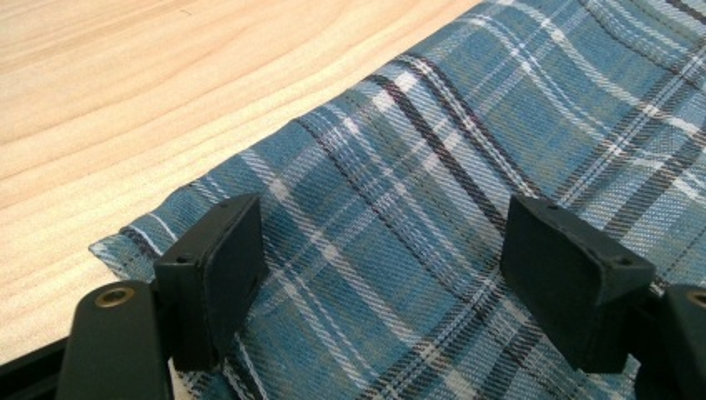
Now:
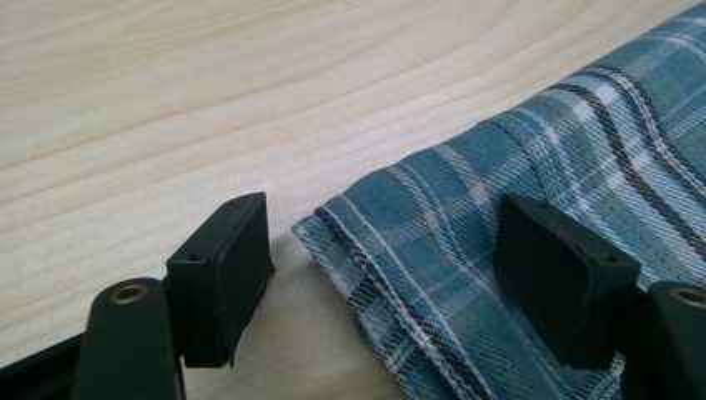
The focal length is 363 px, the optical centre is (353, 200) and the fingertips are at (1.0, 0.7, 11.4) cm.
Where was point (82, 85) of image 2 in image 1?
out of view
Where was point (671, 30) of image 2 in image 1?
[476, 12]
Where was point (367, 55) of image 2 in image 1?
[201, 64]
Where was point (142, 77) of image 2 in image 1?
out of view
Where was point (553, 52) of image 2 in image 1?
[392, 42]
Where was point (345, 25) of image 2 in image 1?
[180, 35]
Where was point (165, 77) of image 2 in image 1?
out of view
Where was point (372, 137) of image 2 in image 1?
[201, 150]
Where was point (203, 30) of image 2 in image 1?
[20, 54]
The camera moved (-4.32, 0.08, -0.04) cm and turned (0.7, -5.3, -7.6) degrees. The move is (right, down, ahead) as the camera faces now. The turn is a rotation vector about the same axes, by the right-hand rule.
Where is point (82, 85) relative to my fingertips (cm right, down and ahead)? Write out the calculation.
Match in image 1: out of view, so can't triangulate
Depth ≈ 13.6 cm
Right of the camera = (x - centre x) · depth / focal length = (82 - 353) · 13.6 / 363 = -10.2 cm
Down from the camera = (y - centre y) · depth / focal length = (85 - 200) · 13.6 / 363 = -4.3 cm
Offset = (right, down, depth) - fingertips = (-10.2, -4.3, 13.6) - (1.0, 0.7, 11.4) = (-11.2, -5.0, 2.2) cm
Between the fingers? no
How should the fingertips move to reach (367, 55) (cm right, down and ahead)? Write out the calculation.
Match in image 1: (201, 64)
Lens distortion: small
Without the rotation = (201, 64) rotated by (-0.7, 5.3, 7.6) degrees = (258, 57)
Parallax in x = 258 - 367 = -109 px
Pixels from centre = 258 - 353 = -95 px
Depth = (focal length · move right - pixels from centre · move ahead) / parallax = (363 · (-4.32) - (-95) · (-0.04)) / (-109) = (-1568.16 - 3.8) / (-109) = -1571.96 / (-109) = 14.4 cm
Right of the camera = (x - centre x) · depth / focal length = (367 - 353) · 14.4 / 363 = 0.6 cm
Down from the camera = (y - centre y) · depth / focal length = (55 - 200) · 14.4 / 363 = -5.8 cm
Offset = (right, down, depth) - fingertips = (0.6, -5.8, 14.4) - (1.0, 0.7, 11.4) = (-0.4, -6.5, 3.0) cm
Between the fingers? no
